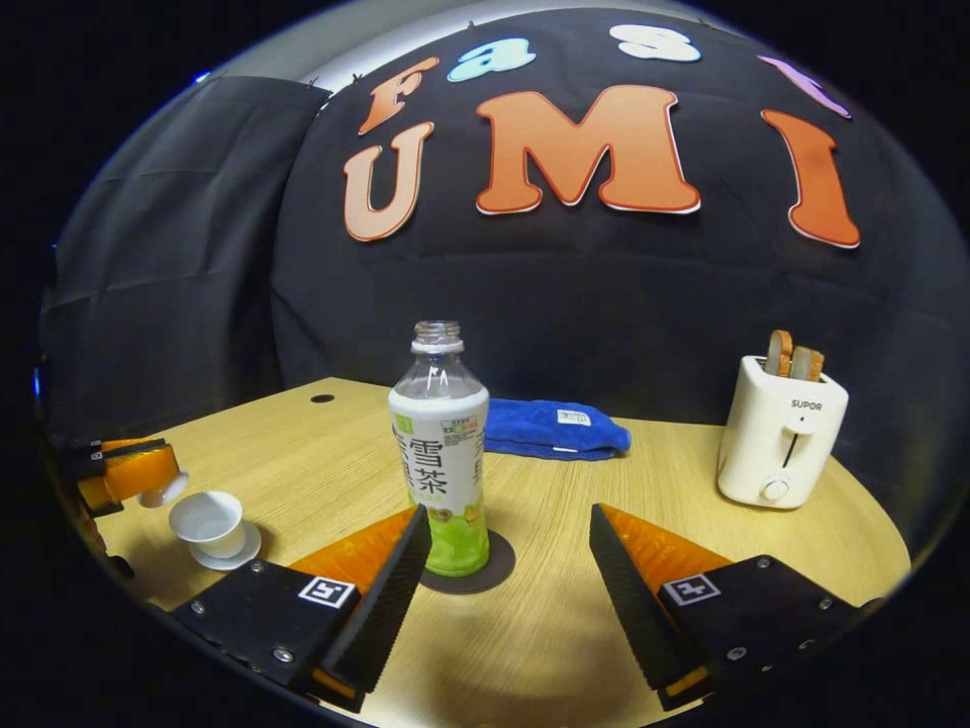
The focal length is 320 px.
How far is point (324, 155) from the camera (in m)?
0.60
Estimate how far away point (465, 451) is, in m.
0.17
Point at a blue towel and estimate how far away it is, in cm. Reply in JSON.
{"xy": [559, 431], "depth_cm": 41.9}
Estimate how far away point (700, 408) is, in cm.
44.1
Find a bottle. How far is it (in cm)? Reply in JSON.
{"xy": [438, 397], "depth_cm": 16.0}
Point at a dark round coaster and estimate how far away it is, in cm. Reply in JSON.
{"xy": [456, 584], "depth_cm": 18.9}
